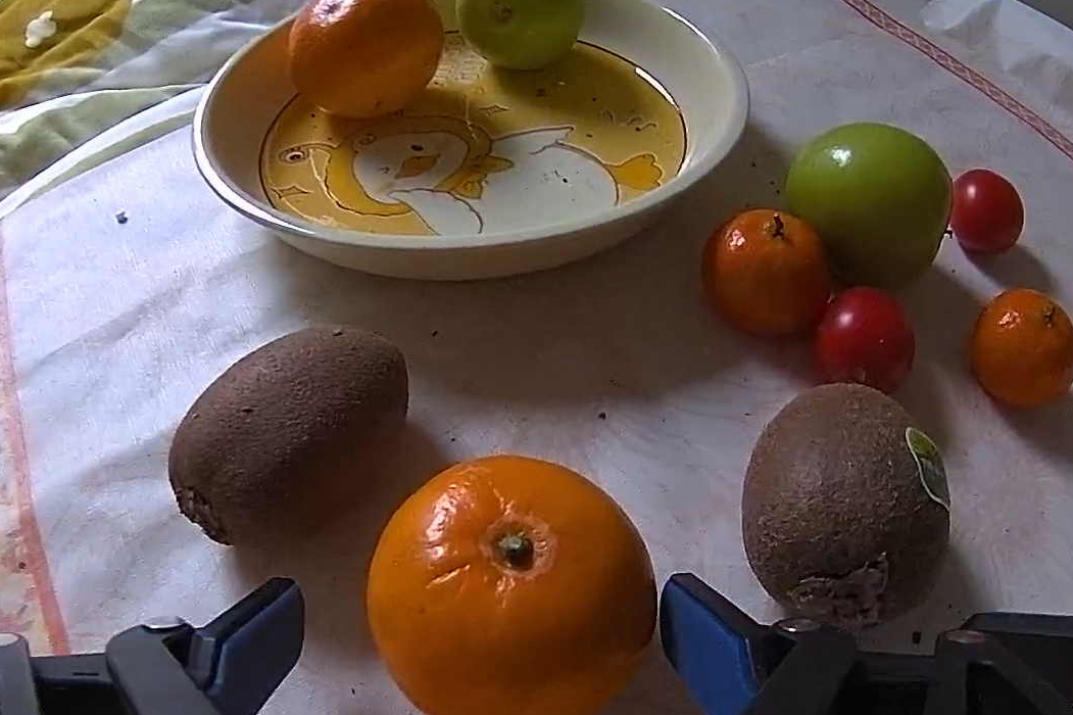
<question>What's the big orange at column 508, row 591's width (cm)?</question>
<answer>5 centimetres</answer>
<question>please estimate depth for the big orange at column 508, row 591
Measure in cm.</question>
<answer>About 13 centimetres.</answer>
